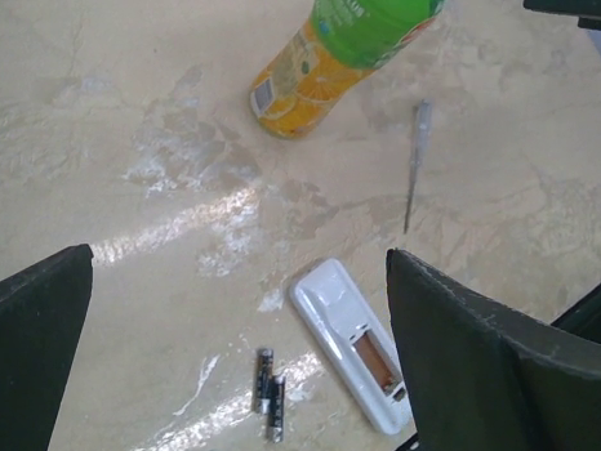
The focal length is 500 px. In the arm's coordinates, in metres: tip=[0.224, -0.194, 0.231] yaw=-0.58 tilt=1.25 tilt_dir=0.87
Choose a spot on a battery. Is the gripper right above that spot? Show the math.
Battery: at (266, 353)
Where the gripper would land: (140, 327)
Gap right in the picture: about 0.089 m
Gap up in the picture: about -0.015 m
Picture right, in the arm's axes = (cos(yaw), sin(yaw)) = (cos(-0.58), sin(-0.58)) = (0.836, -0.548)
Picture up, in the arm's axes = (-sin(yaw), cos(yaw)) = (0.548, 0.836)
Move = gap right * picture right + gap up * picture up = 0.089 * (0.836, -0.548) + (-0.015) * (0.548, 0.836) = (0.066, -0.061) m
New position = tip + move = (0.224, -0.194) + (0.066, -0.061) = (0.290, -0.255) m
Length of the move = sqrt(0.066^2 + (-0.061)^2) = 0.090 m
Lined up (within 0.02 m)? 0.090 >= 0.02, so no
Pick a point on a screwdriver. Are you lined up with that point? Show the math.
Screwdriver: at (424, 111)
Where the gripper would land: (140, 327)
Gap right in the picture: about 0.255 m
Gap up in the picture: about 0.213 m
Picture right, in the arm's axes = (cos(yaw), sin(yaw)) = (cos(-0.58), sin(-0.58)) = (0.836, -0.548)
Picture up, in the arm's axes = (-sin(yaw), cos(yaw)) = (0.548, 0.836)
Move = gap right * picture right + gap up * picture up = 0.255 * (0.836, -0.548) + 0.213 * (0.548, 0.836) = (0.330, 0.038) m
New position = tip + move = (0.224, -0.194) + (0.330, 0.038) = (0.554, -0.156) m
Length of the move = sqrt(0.330^2 + 0.038^2) = 0.332 m
Lined up (within 0.02 m)? 0.332 >= 0.02, so no
